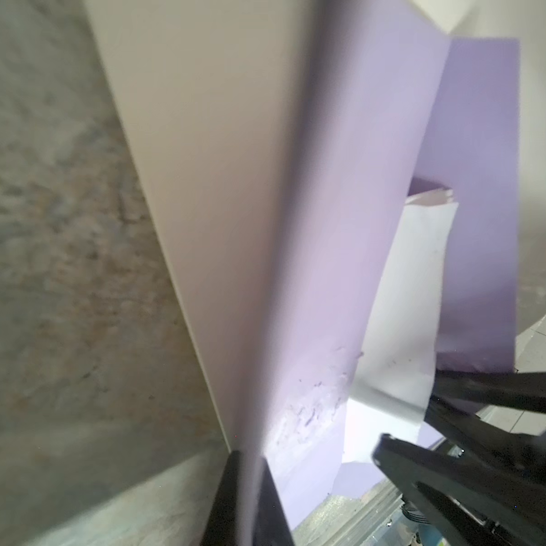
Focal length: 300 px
Which direction and how far sideways to align the fingertips with the folded white letter at pixel (402, 307)?
Answer:
Approximately 2.3 inches to the right.
Along the tool's pointing axis, how far past the tip is the folded white letter at pixel (402, 307)?
Answer:
It's 1.2 inches.
Using the camera on my hand, how far up or down is the folded white letter at pixel (402, 307) from where I point?
Answer:
1.4 inches up.
